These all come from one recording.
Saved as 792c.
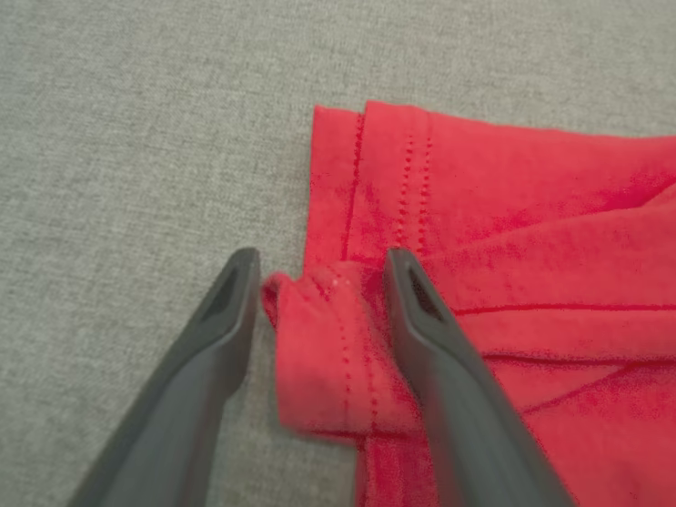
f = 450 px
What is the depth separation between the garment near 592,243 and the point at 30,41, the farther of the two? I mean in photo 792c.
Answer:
3.7 centimeters
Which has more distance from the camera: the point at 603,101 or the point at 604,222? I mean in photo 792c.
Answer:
the point at 603,101
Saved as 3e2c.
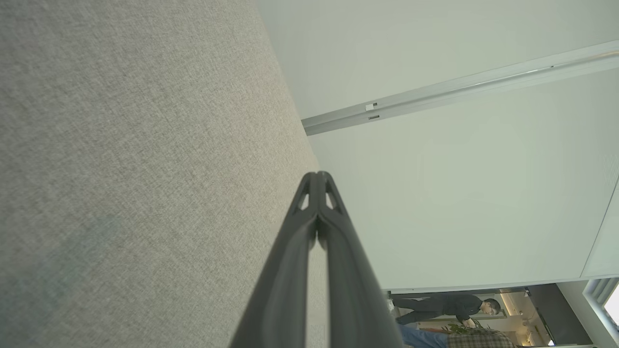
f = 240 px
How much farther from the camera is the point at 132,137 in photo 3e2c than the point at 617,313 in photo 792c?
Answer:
3.7 centimeters
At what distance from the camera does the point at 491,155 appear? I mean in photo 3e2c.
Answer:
68.7 centimeters
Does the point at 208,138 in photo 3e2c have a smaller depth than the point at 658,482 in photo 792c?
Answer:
no
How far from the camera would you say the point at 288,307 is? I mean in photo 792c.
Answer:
9.9 centimeters
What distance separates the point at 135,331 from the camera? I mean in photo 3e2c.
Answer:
12.5 centimeters
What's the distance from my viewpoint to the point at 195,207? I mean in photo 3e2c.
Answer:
17.4 centimeters
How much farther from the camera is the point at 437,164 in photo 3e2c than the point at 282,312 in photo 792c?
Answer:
64.7 centimeters
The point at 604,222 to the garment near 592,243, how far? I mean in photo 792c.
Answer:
0.5 centimeters
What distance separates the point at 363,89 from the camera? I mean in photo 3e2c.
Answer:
67.6 centimeters
